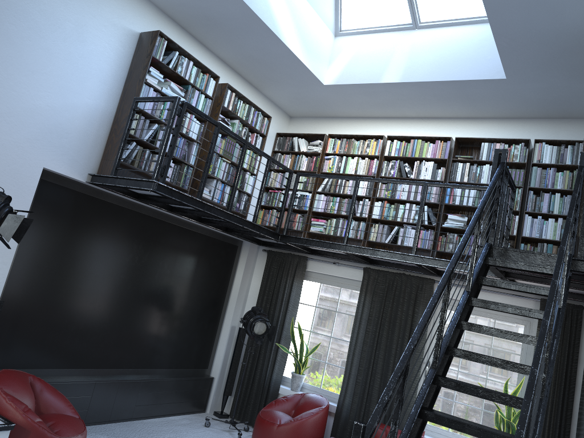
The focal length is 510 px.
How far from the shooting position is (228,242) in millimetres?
7179

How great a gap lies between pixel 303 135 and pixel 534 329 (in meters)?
3.98

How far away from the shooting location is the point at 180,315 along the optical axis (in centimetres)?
650

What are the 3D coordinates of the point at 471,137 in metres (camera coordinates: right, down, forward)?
(2.31, -0.79, 6.47)

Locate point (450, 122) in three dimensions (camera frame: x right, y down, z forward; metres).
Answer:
(2.10, -1.01, 6.68)

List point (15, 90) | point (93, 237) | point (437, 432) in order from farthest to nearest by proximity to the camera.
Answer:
point (437, 432) > point (93, 237) > point (15, 90)

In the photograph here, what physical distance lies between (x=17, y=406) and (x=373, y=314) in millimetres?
4035

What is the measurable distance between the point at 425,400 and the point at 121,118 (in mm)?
3930

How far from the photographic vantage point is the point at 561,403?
5.11 meters

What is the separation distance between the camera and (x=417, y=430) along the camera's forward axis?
2766 millimetres

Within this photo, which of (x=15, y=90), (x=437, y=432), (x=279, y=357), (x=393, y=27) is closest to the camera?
(x=15, y=90)

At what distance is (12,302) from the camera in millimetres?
4641

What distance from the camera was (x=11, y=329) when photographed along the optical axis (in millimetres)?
4649

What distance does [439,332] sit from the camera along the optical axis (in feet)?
9.77

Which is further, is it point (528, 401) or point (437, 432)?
point (437, 432)

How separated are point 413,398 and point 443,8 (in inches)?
178

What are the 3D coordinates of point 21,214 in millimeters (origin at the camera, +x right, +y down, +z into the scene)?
(-2417, 138, 4513)

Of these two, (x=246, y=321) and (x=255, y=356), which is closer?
(x=246, y=321)

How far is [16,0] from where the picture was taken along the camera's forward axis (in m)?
4.31

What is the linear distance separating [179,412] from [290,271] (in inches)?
92.1

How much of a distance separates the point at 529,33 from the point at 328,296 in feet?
13.5

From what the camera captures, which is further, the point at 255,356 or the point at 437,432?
the point at 255,356

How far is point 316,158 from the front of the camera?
7.27m
